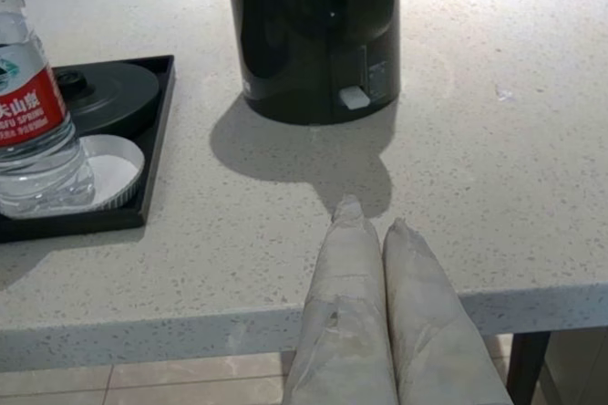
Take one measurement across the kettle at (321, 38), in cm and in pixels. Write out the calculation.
Actual span ~ 11.4 cm
Edge pixels: (237, 39), (399, 38)
Apparent span = sqrt((399 - 237)**2 + (39 - 38)**2) = 162 px
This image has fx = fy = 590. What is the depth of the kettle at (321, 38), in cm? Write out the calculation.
Distance = focal length * actual span / apparent span = 590 * 11.4 / 162 = 41.5 cm
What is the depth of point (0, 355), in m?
0.311
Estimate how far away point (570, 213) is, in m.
0.331
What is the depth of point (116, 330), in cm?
29.9
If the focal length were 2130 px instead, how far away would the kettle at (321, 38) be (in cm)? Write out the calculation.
Distance = focal length * actual span / apparent span = 2130 * 11.4 / 162 = 149.9 cm
